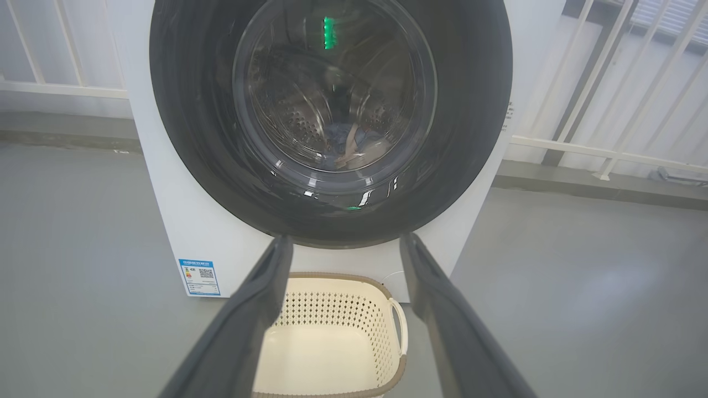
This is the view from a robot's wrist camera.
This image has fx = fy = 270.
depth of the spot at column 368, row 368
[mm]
approx. 512 millimetres
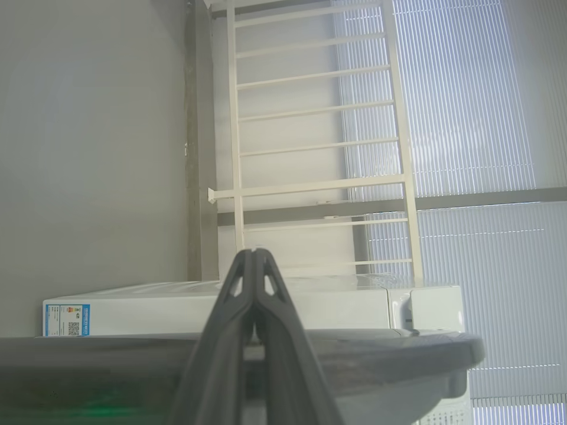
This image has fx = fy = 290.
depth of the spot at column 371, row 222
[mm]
approx. 1216 millimetres
